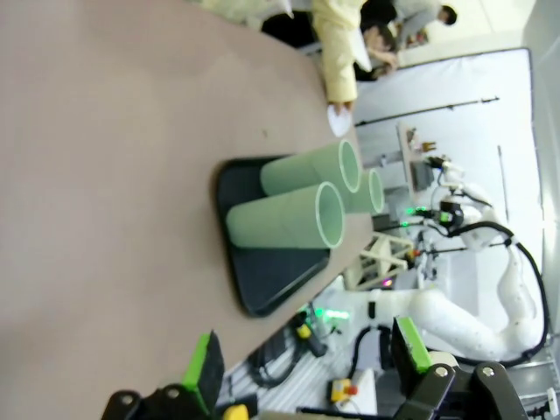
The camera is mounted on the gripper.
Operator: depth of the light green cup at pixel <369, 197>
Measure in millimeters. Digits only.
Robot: 591
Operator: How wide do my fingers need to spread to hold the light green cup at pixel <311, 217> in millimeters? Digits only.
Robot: 72
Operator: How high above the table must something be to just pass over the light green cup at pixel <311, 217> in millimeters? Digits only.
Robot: 160
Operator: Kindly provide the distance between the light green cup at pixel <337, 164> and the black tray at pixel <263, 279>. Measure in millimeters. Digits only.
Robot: 229
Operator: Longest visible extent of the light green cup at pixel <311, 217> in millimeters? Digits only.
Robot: 171
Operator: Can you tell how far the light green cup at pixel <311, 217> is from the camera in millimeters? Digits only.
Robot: 383
